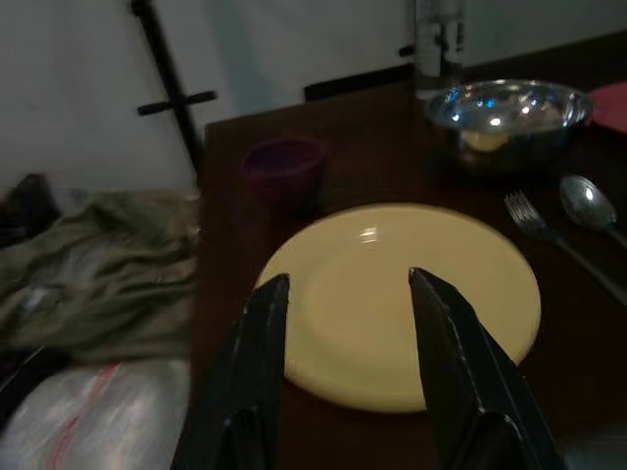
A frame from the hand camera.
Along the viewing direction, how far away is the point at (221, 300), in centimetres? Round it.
34

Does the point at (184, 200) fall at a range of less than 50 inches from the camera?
Yes

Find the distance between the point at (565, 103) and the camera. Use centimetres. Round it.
44

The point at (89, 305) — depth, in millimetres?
779

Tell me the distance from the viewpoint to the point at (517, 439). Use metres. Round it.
0.06

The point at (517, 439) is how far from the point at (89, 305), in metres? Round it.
0.87

